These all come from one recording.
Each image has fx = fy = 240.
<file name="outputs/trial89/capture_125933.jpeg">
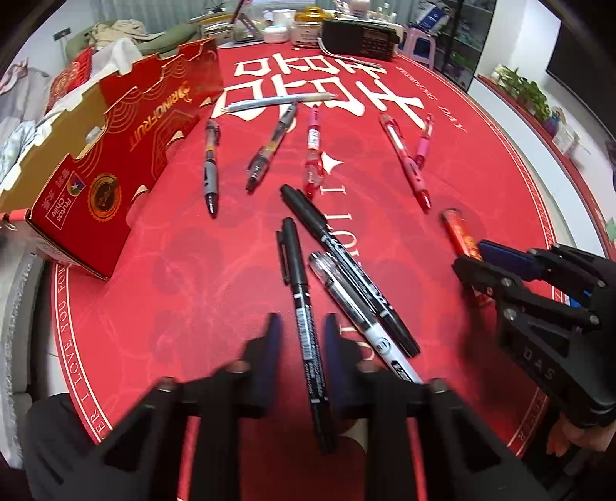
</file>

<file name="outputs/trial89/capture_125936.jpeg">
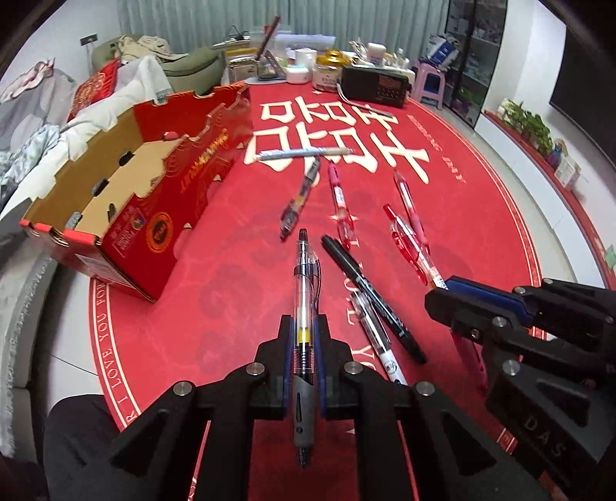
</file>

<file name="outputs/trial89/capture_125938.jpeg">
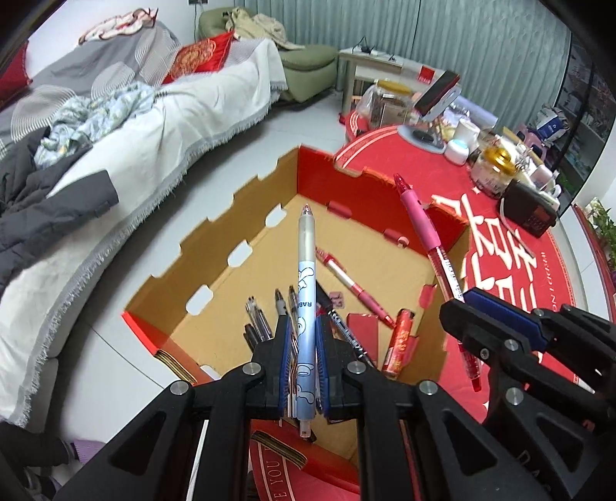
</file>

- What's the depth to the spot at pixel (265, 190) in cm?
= 28.2
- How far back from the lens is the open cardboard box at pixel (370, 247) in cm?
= 30.9
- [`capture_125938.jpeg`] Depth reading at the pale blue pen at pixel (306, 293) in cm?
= 12.8
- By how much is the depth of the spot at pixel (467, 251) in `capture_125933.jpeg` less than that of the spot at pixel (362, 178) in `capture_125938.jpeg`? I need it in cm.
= 13.5
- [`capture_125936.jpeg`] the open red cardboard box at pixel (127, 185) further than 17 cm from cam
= Yep.
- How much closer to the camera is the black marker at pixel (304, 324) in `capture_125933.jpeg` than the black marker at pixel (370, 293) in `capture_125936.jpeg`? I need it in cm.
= 6.0
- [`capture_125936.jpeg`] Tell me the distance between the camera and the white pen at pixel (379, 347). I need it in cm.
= 15.8
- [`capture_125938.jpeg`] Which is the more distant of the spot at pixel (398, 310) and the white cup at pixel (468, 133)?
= white cup at pixel (468, 133)
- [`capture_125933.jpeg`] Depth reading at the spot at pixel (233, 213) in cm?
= 16.1
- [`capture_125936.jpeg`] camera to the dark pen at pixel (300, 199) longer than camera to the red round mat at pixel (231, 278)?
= Yep.
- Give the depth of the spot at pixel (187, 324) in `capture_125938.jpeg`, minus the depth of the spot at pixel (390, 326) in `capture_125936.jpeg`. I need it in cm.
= 7.3
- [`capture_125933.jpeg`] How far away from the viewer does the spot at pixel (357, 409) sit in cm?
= 6.3
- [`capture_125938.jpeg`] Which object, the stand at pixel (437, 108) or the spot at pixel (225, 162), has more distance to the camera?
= spot at pixel (225, 162)
